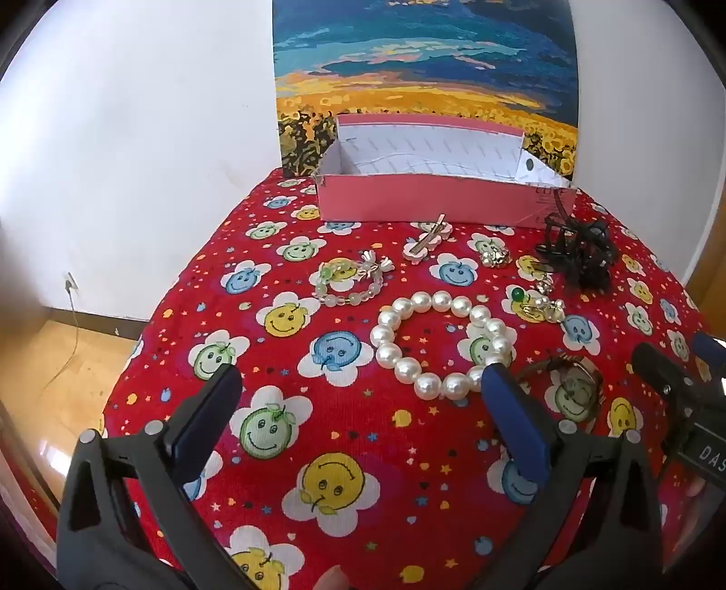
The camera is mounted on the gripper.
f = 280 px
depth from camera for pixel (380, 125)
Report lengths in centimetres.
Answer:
~32.9 centimetres.
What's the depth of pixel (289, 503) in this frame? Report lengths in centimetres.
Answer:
~8.9 centimetres.
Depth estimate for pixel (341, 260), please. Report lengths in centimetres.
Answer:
~20.7 centimetres.
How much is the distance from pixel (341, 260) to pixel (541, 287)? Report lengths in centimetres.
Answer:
~15.3 centimetres.
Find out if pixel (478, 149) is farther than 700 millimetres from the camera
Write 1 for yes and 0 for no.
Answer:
0
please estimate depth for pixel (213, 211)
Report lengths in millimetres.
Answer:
~494 millimetres.
